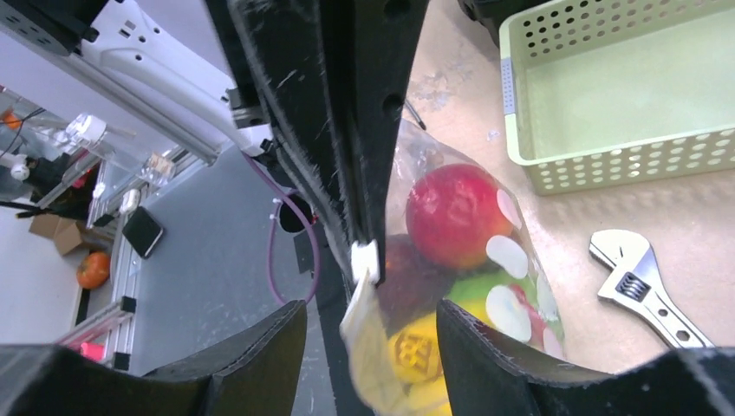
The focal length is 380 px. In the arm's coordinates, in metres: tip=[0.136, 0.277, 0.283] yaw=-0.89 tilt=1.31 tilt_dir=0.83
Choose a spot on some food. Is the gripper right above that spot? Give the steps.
Food: at (455, 217)
Going straight down, the gripper lands at: (368, 305)
Error right in the image ≈ 0.022 m
Error up in the image ≈ 0.064 m
Image right, in the arm's axes = (cos(yaw), sin(yaw)) = (cos(-0.89), sin(-0.89)) = (0.629, -0.777)
Image up, in the arm's axes = (-sin(yaw), cos(yaw)) = (0.777, 0.629)
Move = error right · image right + error up · image up = 0.022 · (0.629, -0.777) + 0.064 · (0.777, 0.629) = (0.064, 0.023) m
New position = tip + move = (0.136, 0.277) + (0.064, 0.023) = (0.200, 0.300) m
Distance to move = √(0.064² + 0.023²) = 0.068 m
Lined up (within 0.02 m)? 0.068 ≥ 0.02, so no
